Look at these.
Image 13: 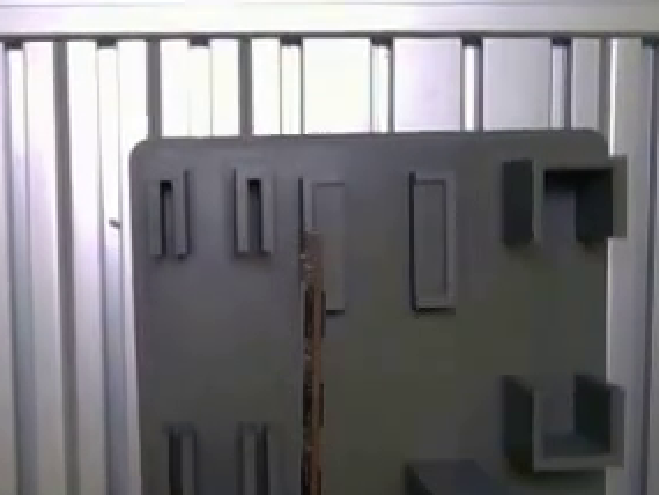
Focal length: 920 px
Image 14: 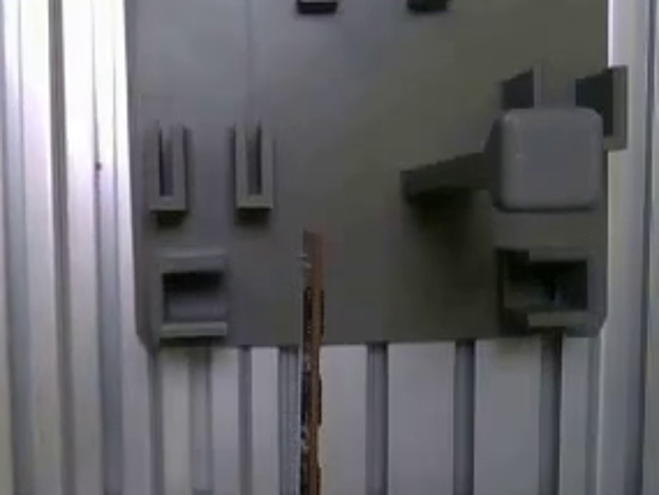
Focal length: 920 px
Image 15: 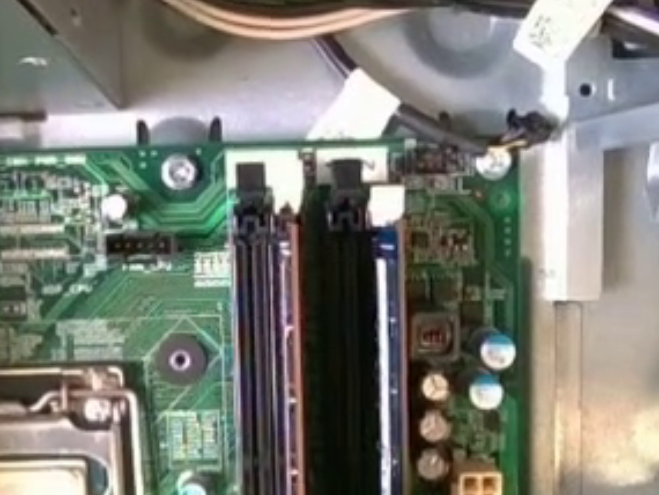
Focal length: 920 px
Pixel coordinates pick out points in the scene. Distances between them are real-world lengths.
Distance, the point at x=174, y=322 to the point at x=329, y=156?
5.2 cm.
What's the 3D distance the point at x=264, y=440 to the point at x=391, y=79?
9.0 cm.
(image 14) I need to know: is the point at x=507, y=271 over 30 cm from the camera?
Yes.
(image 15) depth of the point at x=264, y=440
20.4 cm.
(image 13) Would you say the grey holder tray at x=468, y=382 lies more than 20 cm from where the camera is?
Yes.
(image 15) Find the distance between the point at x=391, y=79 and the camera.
22.3 cm.
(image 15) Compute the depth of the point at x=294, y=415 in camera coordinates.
20.1 cm.
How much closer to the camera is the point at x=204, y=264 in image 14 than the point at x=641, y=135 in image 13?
6.4 cm.
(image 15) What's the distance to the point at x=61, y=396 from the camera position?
20.3 cm.
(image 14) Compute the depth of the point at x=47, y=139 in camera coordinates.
38.8 cm.
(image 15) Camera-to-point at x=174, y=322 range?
21.0 cm.
